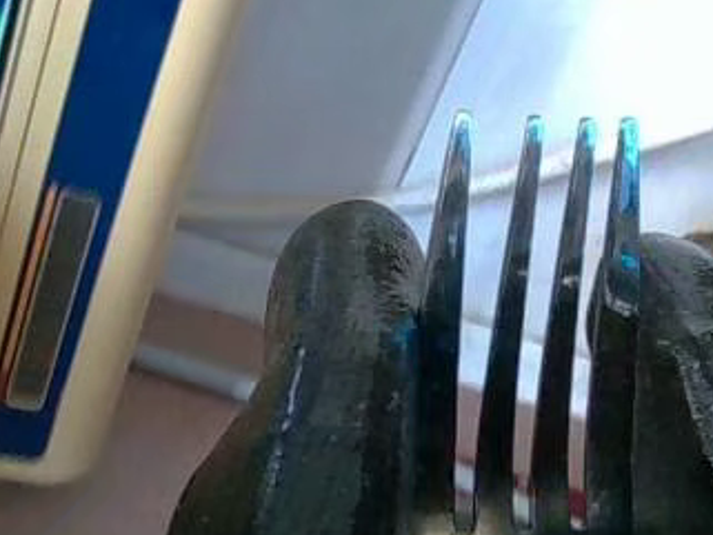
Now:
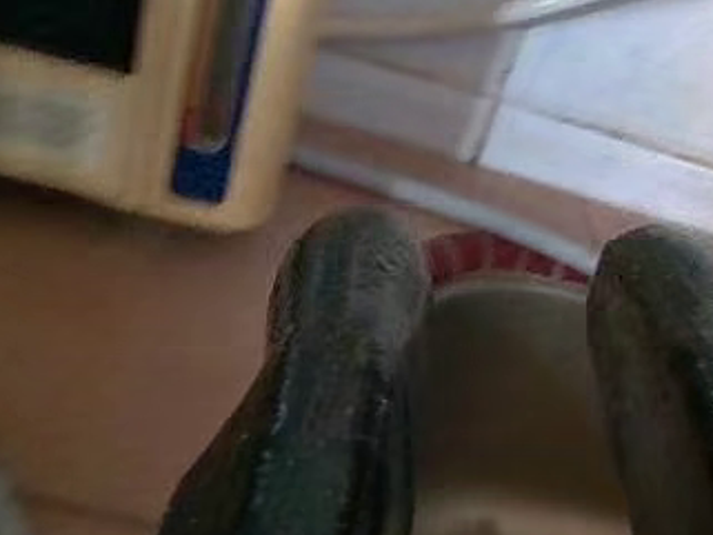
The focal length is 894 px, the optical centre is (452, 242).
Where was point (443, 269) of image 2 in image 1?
hidden
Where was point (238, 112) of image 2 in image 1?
[60, 371]
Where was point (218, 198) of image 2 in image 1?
[37, 452]
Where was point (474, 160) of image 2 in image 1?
hidden
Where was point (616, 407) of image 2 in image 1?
on the gripper
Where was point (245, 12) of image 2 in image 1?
[71, 276]
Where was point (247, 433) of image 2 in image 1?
on the gripper
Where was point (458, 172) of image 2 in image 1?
hidden
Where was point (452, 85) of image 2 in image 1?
hidden
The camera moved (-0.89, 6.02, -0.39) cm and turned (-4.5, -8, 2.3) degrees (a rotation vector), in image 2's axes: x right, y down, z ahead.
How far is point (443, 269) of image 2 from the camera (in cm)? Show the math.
Same point in image 1: hidden, so can't triangulate
Estimated depth ≈ 38.1 cm
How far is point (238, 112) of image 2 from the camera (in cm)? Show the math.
Same point in image 1: (60, 371)
Lens distortion: small
Without the rotation = (60, 371) rotated by (4.5, 8, -2.3) degrees = (207, 308)
Shift in y = 308 − 112 = 196 px
Pixels from centre = 308 − 242 = 66 px
Depth = (focal length × move down − pixels from centre × move ahead) / shift = (894 × 6.02 − 66 × (-0.39)) / 196 = (5381.88 − (-25.74)) / 196 = 5407.62 / 196 = 27.6 cm
